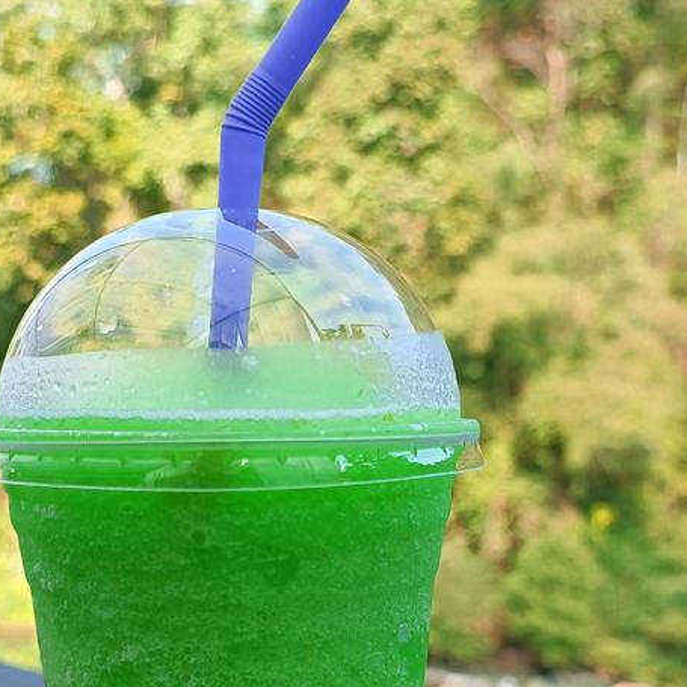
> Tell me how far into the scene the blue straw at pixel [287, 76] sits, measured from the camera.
In camera coordinates, the blue straw at pixel [287, 76] has a depth of 13.4 inches.
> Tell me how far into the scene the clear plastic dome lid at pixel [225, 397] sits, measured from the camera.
In camera coordinates, the clear plastic dome lid at pixel [225, 397] has a depth of 13.1 inches.
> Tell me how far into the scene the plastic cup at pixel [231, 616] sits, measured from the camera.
In camera coordinates, the plastic cup at pixel [231, 616] has a depth of 13.1 inches.
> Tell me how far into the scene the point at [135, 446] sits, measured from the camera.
In camera coordinates, the point at [135, 446] has a depth of 13.0 inches.
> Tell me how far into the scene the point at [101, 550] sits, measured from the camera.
In camera coordinates, the point at [101, 550] has a depth of 13.1 inches.
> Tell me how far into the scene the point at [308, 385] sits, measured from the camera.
In camera coordinates, the point at [308, 385] has a depth of 13.2 inches.
